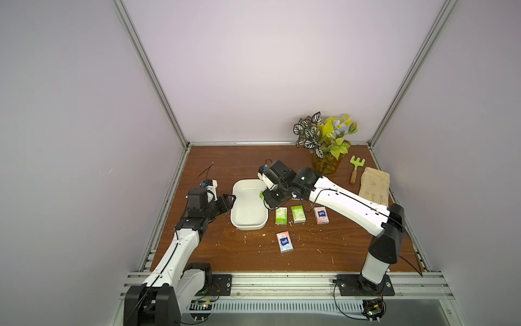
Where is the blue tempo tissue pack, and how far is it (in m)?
(285, 243), 0.825 m
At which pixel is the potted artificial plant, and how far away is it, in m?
(327, 142), 0.932 m
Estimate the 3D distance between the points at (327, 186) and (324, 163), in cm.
60.2
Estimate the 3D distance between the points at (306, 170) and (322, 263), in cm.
47.8
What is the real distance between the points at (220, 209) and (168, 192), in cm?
49.2
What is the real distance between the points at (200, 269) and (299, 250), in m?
0.404
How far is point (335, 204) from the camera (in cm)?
48.9
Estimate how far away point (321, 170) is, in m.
1.083
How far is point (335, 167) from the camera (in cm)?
109.7
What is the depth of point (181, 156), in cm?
124.8
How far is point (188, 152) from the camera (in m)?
1.220
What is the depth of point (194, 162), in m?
1.160
